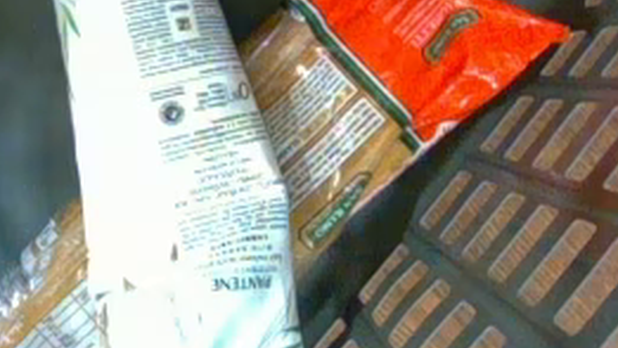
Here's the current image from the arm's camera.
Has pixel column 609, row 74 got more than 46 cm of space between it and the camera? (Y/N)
N
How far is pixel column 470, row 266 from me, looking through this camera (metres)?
0.234 m
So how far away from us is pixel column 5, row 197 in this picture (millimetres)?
311 mm
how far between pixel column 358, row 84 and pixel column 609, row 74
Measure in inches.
3.1 in
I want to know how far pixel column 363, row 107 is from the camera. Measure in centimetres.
26.3 cm
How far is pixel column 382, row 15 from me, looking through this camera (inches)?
10.3 in
